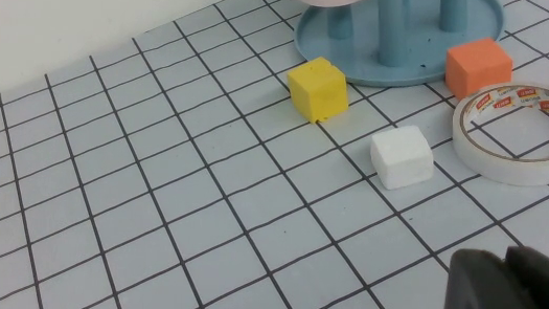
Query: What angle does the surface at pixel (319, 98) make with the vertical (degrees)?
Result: 2 deg
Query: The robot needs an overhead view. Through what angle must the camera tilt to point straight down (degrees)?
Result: 49 deg
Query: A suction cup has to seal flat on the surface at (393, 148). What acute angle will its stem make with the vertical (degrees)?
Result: 3 deg
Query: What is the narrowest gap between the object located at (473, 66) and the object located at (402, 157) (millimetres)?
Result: 66 mm
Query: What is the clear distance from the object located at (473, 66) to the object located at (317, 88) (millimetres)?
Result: 78 mm
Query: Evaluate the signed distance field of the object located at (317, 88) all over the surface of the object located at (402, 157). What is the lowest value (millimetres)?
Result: 66 mm
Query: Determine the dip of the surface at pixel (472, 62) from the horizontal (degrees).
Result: 4 deg
